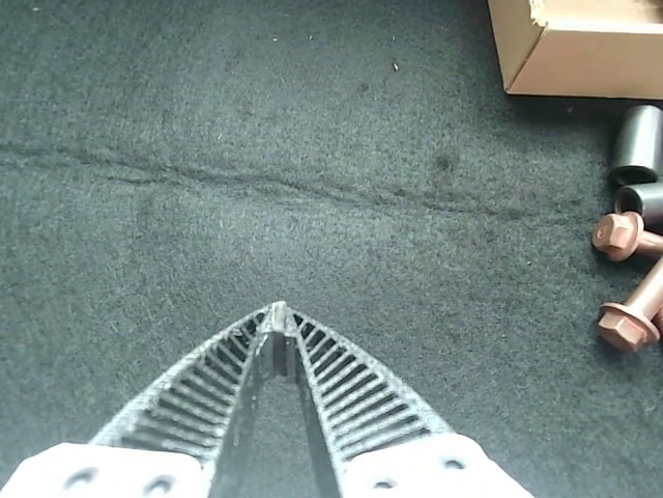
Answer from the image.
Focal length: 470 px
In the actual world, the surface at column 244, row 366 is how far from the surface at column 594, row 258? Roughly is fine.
approx. 15 centimetres
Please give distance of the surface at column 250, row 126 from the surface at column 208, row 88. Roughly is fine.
approx. 3 centimetres
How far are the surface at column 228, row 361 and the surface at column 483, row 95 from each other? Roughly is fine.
approx. 18 centimetres
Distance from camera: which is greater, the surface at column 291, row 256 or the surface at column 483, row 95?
the surface at column 483, row 95
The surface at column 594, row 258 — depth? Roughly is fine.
approx. 19 centimetres
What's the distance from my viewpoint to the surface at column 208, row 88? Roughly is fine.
approx. 21 centimetres
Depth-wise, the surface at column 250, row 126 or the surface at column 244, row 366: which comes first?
the surface at column 244, row 366
